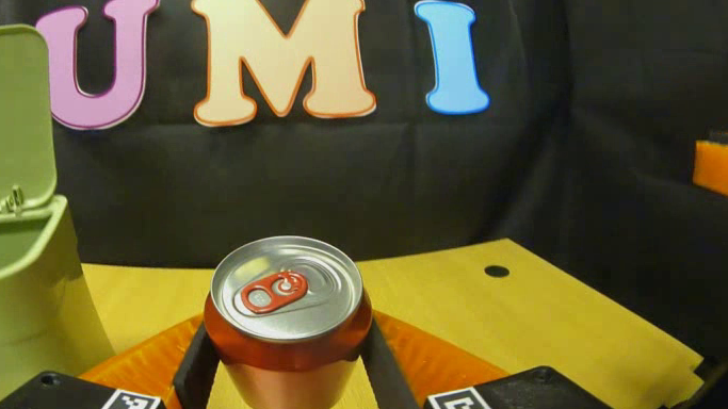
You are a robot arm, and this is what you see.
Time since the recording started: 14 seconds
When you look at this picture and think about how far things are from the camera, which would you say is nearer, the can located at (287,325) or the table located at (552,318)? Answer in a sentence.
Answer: Of the can located at (287,325) and the table located at (552,318), the camera is closer to the can.
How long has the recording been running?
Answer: 14 seconds
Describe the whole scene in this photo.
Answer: A gripper with orange and black fingers is around a drink can above a yellow surface. A green container with its lid open stands at the left. Behind them is a dark backdrop with large colourful letters along the top.
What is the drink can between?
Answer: The gripper's fingers
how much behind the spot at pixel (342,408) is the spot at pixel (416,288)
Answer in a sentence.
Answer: Taking the spot at pixel (342,408) as the reference, the spot at pixel (416,288) is farther away by 26.8 cm.
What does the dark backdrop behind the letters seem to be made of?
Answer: Black fabric or sheeting
